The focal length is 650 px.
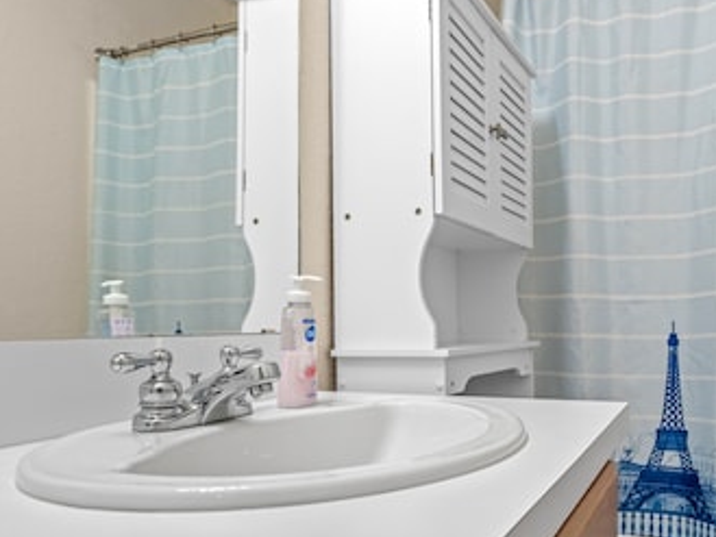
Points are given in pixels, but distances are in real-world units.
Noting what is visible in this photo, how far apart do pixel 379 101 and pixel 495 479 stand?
0.92m

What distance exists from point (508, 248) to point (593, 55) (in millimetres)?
621

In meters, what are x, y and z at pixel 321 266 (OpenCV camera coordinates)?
(-0.06, 0.00, 1.30)

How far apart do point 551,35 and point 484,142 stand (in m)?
0.64

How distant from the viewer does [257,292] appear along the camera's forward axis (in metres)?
1.15

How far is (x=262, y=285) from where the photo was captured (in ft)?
3.80

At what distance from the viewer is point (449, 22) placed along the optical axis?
1291 mm

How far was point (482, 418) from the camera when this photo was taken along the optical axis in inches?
31.6

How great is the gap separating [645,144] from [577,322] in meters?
0.52

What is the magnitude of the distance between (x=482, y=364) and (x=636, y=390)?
0.56 m

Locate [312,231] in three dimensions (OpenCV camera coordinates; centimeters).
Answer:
(-7, -6, 128)

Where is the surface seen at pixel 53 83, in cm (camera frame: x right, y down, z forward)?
(-32, -19, 82)

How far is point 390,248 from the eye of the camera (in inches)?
49.8

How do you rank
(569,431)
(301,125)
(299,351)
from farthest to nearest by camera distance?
(301,125) → (299,351) → (569,431)

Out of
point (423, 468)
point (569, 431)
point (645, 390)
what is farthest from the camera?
point (645, 390)

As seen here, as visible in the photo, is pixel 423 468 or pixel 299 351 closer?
pixel 423 468

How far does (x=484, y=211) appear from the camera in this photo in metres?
1.39

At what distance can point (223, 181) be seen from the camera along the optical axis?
1085mm

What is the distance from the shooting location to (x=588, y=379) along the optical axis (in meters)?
1.69

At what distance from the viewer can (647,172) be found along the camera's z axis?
5.53 ft

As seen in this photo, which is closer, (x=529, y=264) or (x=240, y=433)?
(x=240, y=433)

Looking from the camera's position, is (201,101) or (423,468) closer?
(423,468)

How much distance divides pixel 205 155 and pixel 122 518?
672mm
